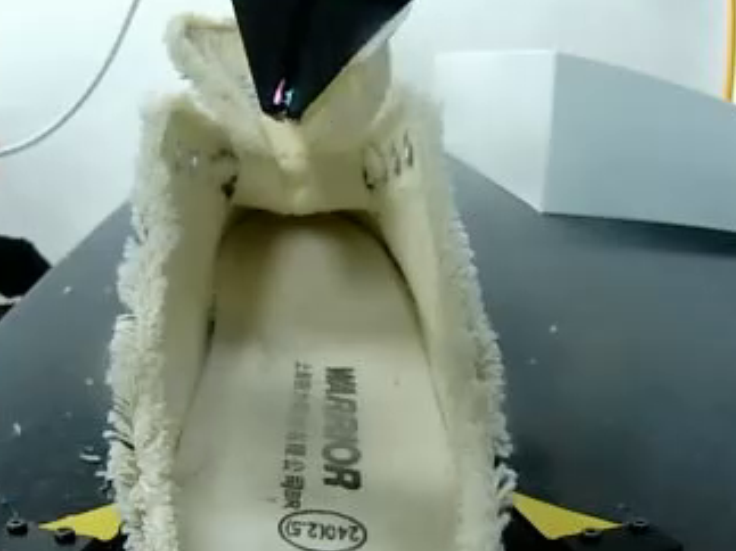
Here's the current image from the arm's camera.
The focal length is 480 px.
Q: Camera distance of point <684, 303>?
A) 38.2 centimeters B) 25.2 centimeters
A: B)
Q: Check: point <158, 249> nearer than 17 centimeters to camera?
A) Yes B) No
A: A)
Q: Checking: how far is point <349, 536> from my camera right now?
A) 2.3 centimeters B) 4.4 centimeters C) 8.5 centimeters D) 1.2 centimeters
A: C)
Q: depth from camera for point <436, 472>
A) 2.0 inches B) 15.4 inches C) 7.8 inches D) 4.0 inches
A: D)
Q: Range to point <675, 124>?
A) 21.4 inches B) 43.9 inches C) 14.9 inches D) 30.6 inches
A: C)
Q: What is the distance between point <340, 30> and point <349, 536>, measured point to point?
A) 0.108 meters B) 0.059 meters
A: A)
